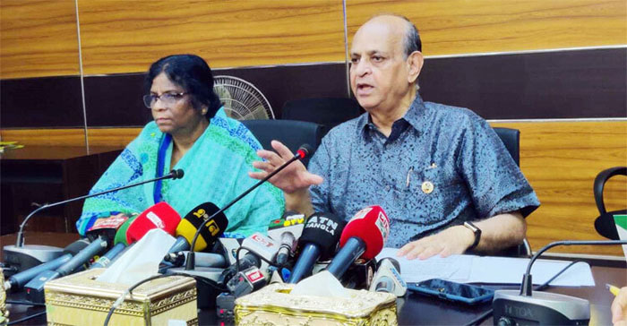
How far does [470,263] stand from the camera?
5.11ft

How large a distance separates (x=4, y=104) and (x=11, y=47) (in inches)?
15.5

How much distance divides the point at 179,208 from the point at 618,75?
215 centimetres

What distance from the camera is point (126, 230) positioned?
1.48 metres

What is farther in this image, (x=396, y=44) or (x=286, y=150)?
(x=396, y=44)

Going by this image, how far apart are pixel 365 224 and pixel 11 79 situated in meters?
4.33

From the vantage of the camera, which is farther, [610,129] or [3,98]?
[3,98]

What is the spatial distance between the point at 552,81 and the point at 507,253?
177cm

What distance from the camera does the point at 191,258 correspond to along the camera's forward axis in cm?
128

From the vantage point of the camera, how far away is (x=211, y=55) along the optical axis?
4.31m

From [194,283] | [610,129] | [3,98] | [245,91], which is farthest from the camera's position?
[3,98]

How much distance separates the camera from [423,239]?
1694 millimetres

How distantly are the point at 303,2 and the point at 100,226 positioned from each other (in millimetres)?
2682

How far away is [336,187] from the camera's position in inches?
86.0

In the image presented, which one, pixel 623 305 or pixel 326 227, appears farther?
pixel 326 227

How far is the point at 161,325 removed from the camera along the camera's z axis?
0.93 meters

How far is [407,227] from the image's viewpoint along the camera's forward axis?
2061 millimetres

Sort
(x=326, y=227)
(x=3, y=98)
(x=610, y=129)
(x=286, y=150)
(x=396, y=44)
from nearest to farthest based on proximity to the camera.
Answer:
(x=326, y=227)
(x=286, y=150)
(x=396, y=44)
(x=610, y=129)
(x=3, y=98)

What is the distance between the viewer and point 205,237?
1.44 metres

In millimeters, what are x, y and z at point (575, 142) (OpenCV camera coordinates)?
(1229, -95, 3494)

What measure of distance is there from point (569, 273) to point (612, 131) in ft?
7.06

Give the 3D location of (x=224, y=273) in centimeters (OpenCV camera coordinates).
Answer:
(-15, 19, 128)

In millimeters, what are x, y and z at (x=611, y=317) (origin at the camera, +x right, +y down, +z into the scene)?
(471, 244, 1178)
